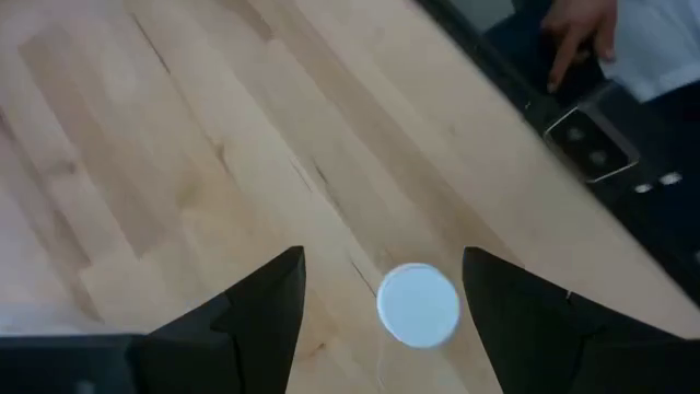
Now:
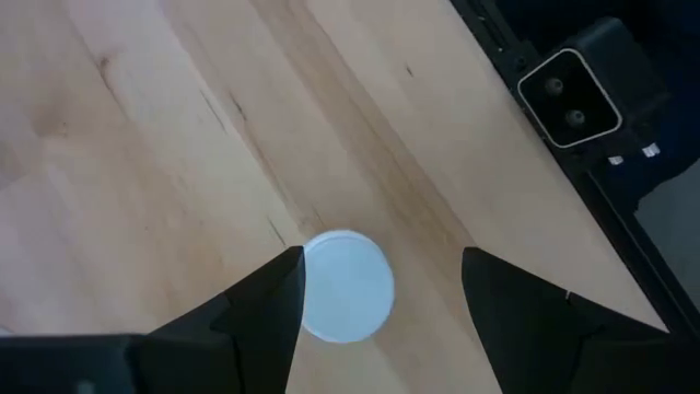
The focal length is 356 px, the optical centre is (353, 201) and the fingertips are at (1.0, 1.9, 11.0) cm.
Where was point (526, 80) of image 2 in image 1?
[552, 130]
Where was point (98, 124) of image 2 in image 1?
[219, 195]
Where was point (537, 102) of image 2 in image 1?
[566, 145]
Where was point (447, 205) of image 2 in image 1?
[499, 238]
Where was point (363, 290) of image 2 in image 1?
[435, 305]
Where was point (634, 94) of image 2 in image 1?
[647, 137]
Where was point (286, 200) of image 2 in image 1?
[362, 243]
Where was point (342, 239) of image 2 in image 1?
[411, 270]
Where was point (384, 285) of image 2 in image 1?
[450, 304]
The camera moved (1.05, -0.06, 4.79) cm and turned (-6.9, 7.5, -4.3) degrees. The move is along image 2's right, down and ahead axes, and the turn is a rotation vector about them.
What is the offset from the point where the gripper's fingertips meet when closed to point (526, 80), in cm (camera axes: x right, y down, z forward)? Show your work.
Same point in image 1: (552, 130)
Lens distortion: small, but there's too little parallax to triangulate reliably
Depth by eye: about 18.1 cm
Right of the camera = (x - centre x) * depth / focal length = (526 - 353) * 18.1 / 356 = 8.8 cm
Down from the camera = (y - centre y) * depth / focal length = (80 - 201) * 18.1 / 356 = -6.2 cm
From the fingertips = (right, down, depth) - fingertips = (8.8, -6.2, 18.1) - (1.0, 1.9, 11.0) = (7.8, -8.1, 7.1) cm
Between the fingers? no
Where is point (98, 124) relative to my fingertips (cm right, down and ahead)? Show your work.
Same point in image 1: (219, 195)
Lens distortion: small
Without the rotation = (219, 195) rotated by (6.9, -7.5, 4.3) degrees = (163, 137)
Parallax in x = 163 - 98 = 65 px
Pixels from centre = 163 - 353 = -190 px
Depth = (focal length * move right - pixels from centre * move ahead) / parallax = (356 * 1.05 - (-190) * 4.79) / 65 = (373.8 - (-910.1)) / 65 = 1283.9 / 65 = 19.8 cm
Right of the camera: about -14.4 cm
Down from the camera: about -4.3 cm
From the fingertips = (right, down, depth) - fingertips = (-14.4, -4.3, 19.8) - (1.0, 1.9, 11.0) = (-15.4, -6.2, 8.8) cm
Between the fingers? no
